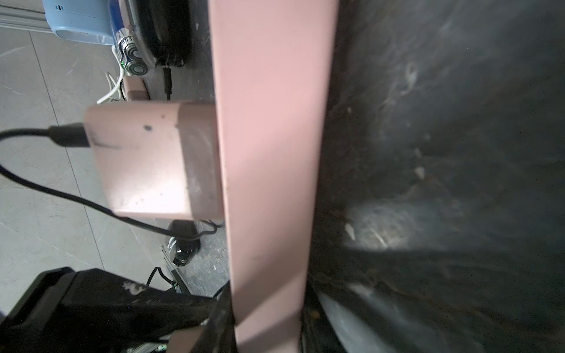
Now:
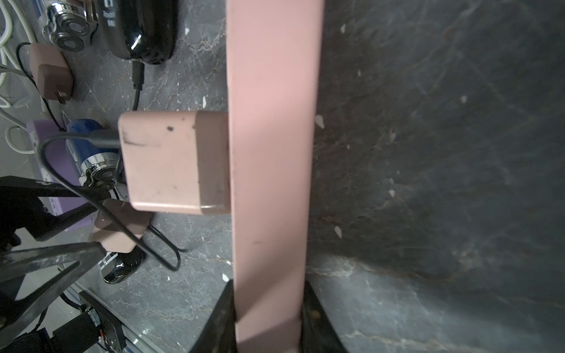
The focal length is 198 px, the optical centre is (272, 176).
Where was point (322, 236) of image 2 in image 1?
[332, 236]
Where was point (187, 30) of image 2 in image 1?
[197, 25]
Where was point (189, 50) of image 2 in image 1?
[200, 44]
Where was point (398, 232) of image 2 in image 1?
[437, 236]
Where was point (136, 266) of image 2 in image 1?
[192, 253]
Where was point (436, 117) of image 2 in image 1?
[492, 19]
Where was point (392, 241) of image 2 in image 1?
[429, 251]
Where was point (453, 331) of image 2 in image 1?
out of view
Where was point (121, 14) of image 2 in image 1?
[142, 26]
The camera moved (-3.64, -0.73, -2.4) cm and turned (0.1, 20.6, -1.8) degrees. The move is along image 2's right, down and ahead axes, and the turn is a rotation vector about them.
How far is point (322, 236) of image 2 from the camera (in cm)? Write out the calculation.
Same point in image 1: (332, 236)
Lens distortion: small
With the camera's turn undone = (332, 236) rotated by (-0.1, -20.6, 1.8) degrees = (257, 235)
Parallax in x = 257 - 322 = -65 px
Pixels from centre = 257 - 272 = -15 px
Depth = (focal length * move right - pixels from centre * move ahead) / parallax = (198 * (-3.64) - (-15) * (-2.4)) / (-65) = (-720.72 - 36) / (-65) = -756.72 / (-65) = 11.6 cm
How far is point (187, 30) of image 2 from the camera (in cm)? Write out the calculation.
Same point in image 1: (197, 25)
Lens distortion: small, but non-square pixels can throw off triangulation
Depth: about 13.6 cm
